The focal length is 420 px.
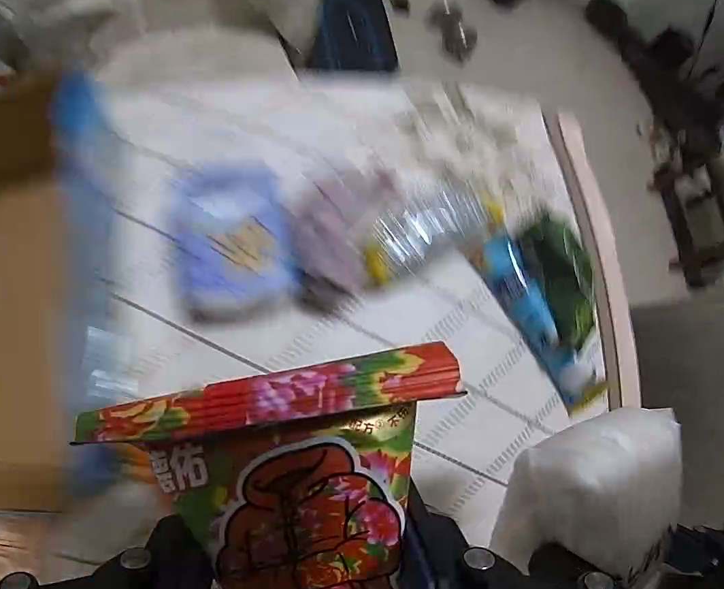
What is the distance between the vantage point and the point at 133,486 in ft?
0.760

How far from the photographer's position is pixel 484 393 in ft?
1.031

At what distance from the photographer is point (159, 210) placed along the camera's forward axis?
0.282 meters

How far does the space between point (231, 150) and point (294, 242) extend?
106 millimetres

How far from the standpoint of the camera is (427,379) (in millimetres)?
77

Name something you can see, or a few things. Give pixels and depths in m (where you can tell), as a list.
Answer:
- mauve cloth (329, 233): 0.268 m
- pale blue tissue pack (231, 246): 0.259 m
- red floral snack packet (302, 506): 0.081 m
- white checked table (370, 342)
- silver packet (431, 219): 0.325 m

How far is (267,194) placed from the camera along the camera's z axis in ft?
0.899

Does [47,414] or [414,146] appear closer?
[47,414]

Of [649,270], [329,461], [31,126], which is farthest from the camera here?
[649,270]

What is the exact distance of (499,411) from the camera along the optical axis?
0.314 meters

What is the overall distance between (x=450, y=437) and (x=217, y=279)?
0.666 ft

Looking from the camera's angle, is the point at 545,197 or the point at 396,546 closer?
the point at 396,546

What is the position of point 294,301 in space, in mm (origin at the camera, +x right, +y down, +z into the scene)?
(-47, 5, 292)

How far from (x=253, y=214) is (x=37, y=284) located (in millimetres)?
169

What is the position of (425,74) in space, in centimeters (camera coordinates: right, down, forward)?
(24.2, -78.2, 132.1)

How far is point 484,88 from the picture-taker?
1.379 meters

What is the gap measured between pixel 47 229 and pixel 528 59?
6.231 feet

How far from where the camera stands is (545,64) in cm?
156.1
